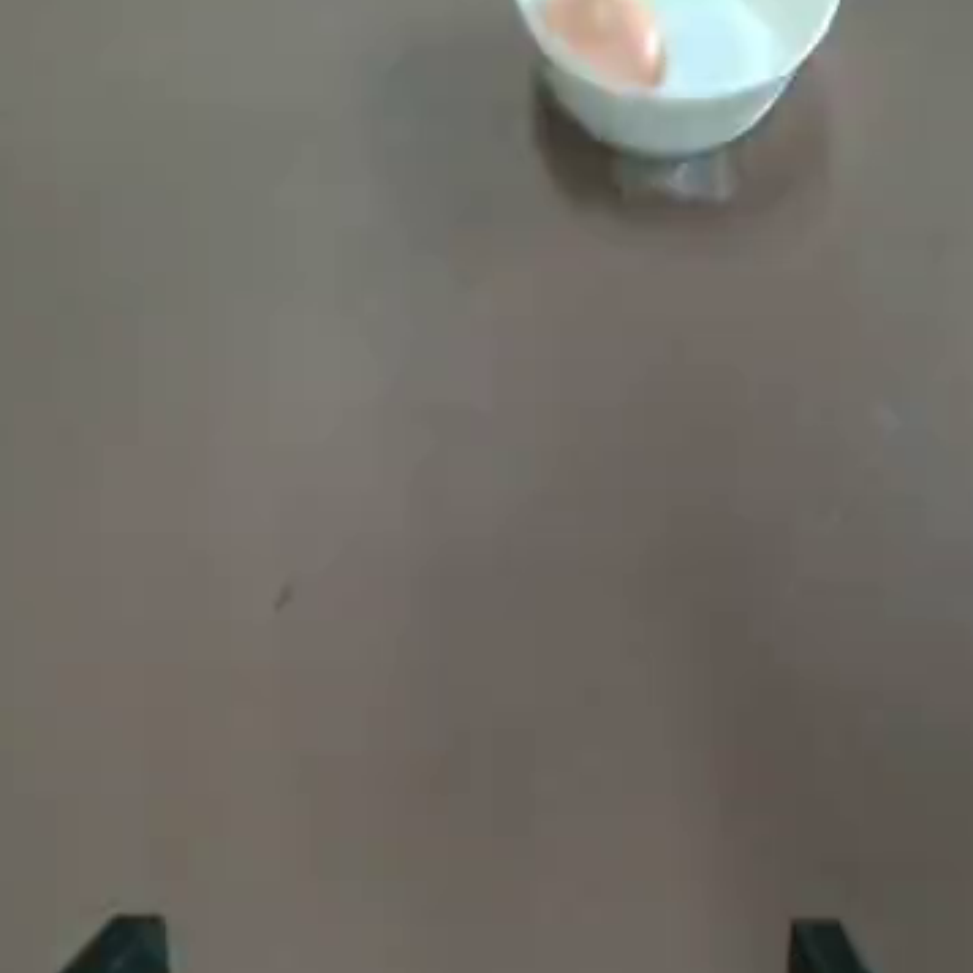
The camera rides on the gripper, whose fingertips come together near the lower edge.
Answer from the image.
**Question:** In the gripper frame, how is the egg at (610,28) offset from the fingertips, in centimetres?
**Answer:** right 3 / up 23 / forward 26

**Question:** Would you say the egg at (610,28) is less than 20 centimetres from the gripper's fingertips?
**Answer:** no

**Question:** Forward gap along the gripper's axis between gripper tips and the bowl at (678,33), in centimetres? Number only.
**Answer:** 28

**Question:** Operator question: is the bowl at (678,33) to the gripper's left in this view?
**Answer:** no

